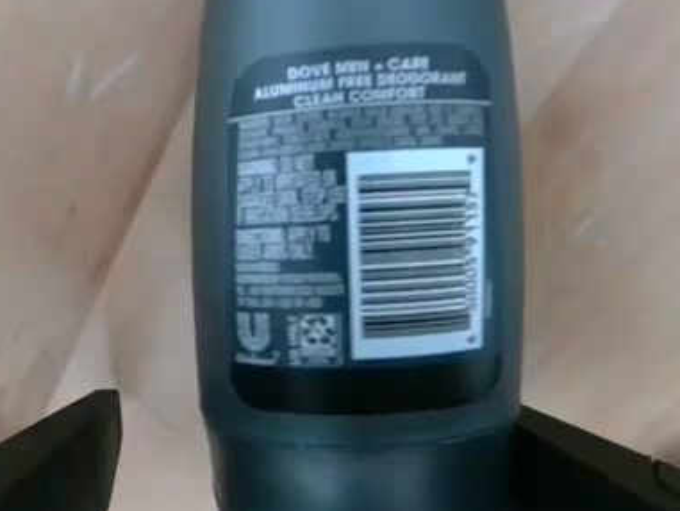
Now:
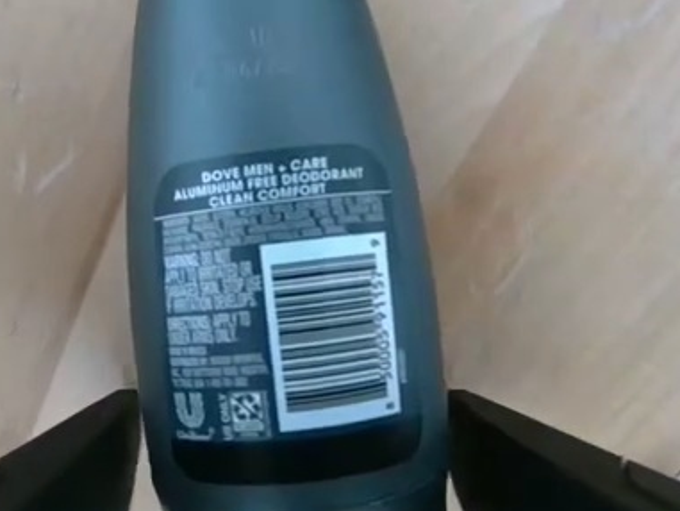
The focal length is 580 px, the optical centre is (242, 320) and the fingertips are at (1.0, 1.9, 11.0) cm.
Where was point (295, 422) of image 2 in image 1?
[370, 349]
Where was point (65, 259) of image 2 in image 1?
[116, 175]
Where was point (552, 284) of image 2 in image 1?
[633, 231]
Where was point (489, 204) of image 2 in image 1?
[575, 141]
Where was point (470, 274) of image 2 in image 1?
[547, 214]
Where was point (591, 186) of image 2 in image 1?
out of view
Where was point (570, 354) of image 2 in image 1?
[643, 308]
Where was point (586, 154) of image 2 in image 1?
out of view
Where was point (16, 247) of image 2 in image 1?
[65, 158]
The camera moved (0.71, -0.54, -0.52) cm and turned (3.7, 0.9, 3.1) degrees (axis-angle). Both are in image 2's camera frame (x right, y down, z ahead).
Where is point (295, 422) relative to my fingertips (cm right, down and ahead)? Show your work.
In image 1: (370, 349)
Lens distortion: small
Corrected for the turn = (370, 349) rotated by (-3.7, -0.9, -3.1) degrees = (363, 380)
Disparity in x = 363 - 295 = 68 px
Pixels from centre = 363 - 242 = 121 px
Depth = (focal length * move right - pixels from centre * move ahead) / disparity = (580 * 0.71 - 121 * (-0.52)) / 68 = (411.8 - (-62.92)) / 68 = 474.72 / 68 = 7.0 cm
Right of the camera = (x - centre x) * depth / focal length = (295 - 242) * 7.0 / 580 = 0.6 cm
Down from the camera = (y - centre y) * depth / focal length = (422 - 320) * 7.0 / 580 = 1.2 cm
From the fingertips = (right, down, depth) - fingertips = (0.6, 1.2, 7.0) - (1.0, 1.9, 11.0) = (-0.4, -0.7, -4.0) cm
Between the fingers? no
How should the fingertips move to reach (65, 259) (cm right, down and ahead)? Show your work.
In image 1: (116, 175)
Lens distortion: small
Corrected for the turn = (116, 175) rotated by (-3.7, -0.9, -3.1) degrees = (102, 221)
Disparity in y = 221 - 259 = -38 px
Pixels from centre = 221 - 320 = -99 px
Depth = (focal length * move down - pixels from centre * move ahead) / disparity = (580 * (-0.54) - (-99) * (-0.52)) / (-38) = (-313.2 - 51.48) / (-38) = -364.68 / (-38) = 9.6 cm
Right of the camera = (x - centre x) * depth / focal length = (65 - 242) * 9.6 / 580 = -2.9 cm
Down from the camera = (y - centre y) * depth / focal length = (259 - 320) * 9.6 / 580 = -1.0 cm
From the fingertips = (right, down, depth) - fingertips = (-2.9, -1.0, 9.6) - (1.0, 1.9, 11.0) = (-3.9, -2.9, -1.4) cm
Between the fingers? no
